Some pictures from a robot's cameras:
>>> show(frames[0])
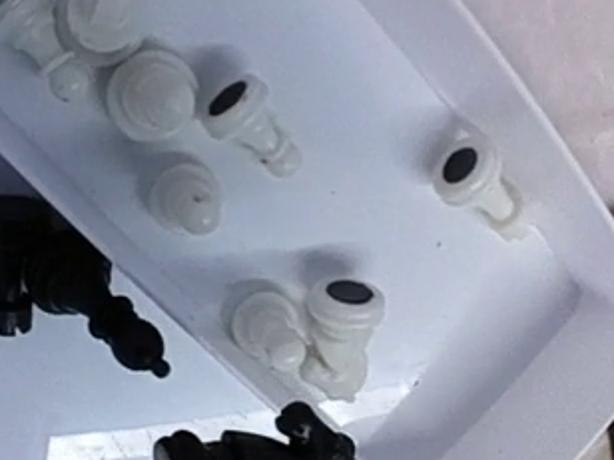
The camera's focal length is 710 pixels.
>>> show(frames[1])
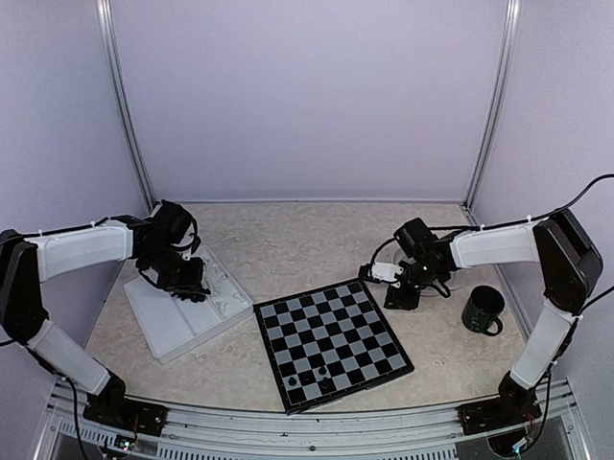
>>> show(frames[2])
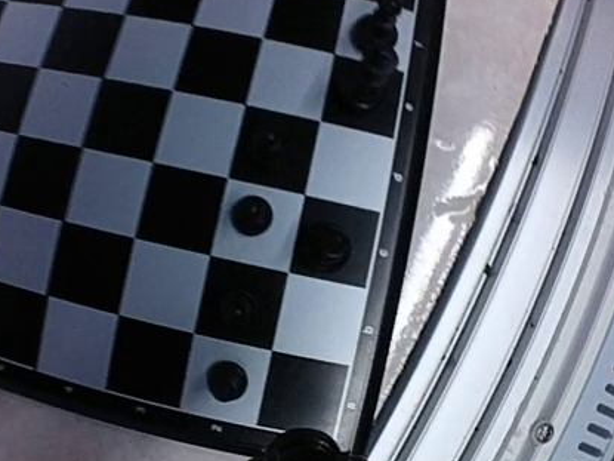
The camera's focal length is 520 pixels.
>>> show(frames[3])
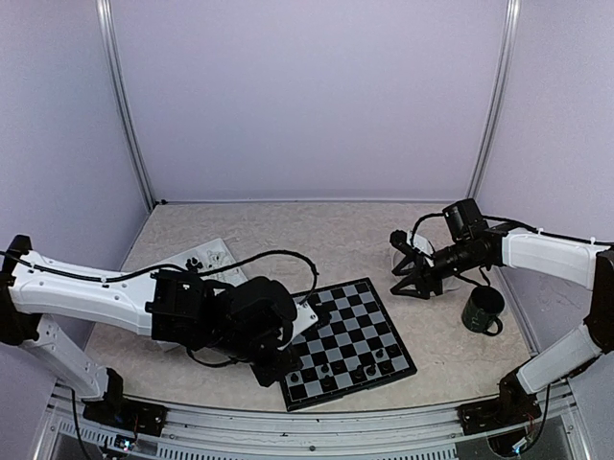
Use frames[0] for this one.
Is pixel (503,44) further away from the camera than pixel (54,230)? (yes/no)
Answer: Yes
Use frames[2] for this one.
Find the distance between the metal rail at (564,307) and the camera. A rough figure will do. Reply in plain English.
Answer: The z-distance from the camera to the metal rail at (564,307) is 9 in.
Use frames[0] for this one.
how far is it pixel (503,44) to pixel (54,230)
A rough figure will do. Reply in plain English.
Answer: The distance from pixel (503,44) to pixel (54,230) is 5 in.
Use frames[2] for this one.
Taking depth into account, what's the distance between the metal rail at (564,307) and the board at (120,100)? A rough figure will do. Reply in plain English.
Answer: The estimated distance from the board at (120,100) to the metal rail at (564,307) is 9 in.
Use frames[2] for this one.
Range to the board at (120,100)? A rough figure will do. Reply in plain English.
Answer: From where the picture was taken, the board at (120,100) is about 8 in away.
